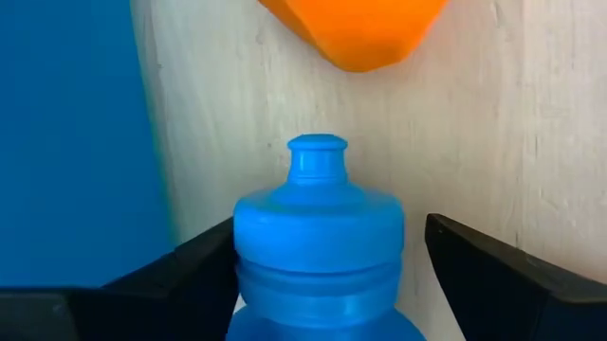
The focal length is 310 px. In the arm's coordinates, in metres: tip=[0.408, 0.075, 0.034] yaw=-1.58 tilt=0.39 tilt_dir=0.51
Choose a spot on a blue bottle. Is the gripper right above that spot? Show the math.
Blue bottle: at (317, 256)
Where the gripper would land: (334, 227)
Offset right in the image ≈ 0.001 m
Offset up in the image ≈ 0.000 m
Image right, in the arm's axes = (cos(yaw), sin(yaw)) = (cos(-1.58), sin(-1.58)) = (-0.009, -1.000)
Image up, in the arm's axes = (-sin(yaw), cos(yaw)) = (1.000, -0.009)
Move = offset right × image right + offset up × image up = 0.001 × (-0.009, -1.000) + 0.000 × (1.000, -0.009) = (0.000, -0.001) m
Goal = tip + move = (0.408, 0.075) + (0.000, -0.001) = (0.408, 0.074) m
Length of the move = √(0.000² + (-0.001)²) = 0.001 m
Lined up (within 0.02 m)? 0.001 < 0.02, so yes
